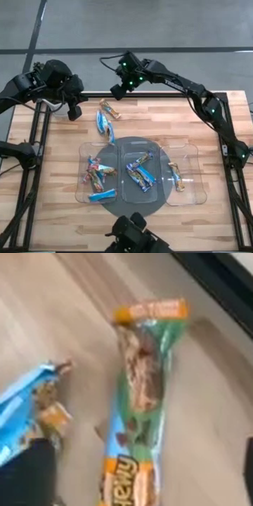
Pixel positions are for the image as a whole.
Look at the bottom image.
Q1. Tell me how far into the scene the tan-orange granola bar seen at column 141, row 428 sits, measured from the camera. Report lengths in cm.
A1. About 23.2 cm from the camera.

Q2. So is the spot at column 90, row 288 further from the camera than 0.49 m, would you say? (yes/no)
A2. no

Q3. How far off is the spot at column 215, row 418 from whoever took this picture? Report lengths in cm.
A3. The depth is 24.5 cm.

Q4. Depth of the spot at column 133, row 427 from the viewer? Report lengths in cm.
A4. Somewhere near 23.2 cm.

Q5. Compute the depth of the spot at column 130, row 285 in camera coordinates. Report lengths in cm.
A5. 27.6 cm from the camera.

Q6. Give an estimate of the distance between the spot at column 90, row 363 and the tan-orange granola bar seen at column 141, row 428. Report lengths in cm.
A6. 6.1 cm or so.

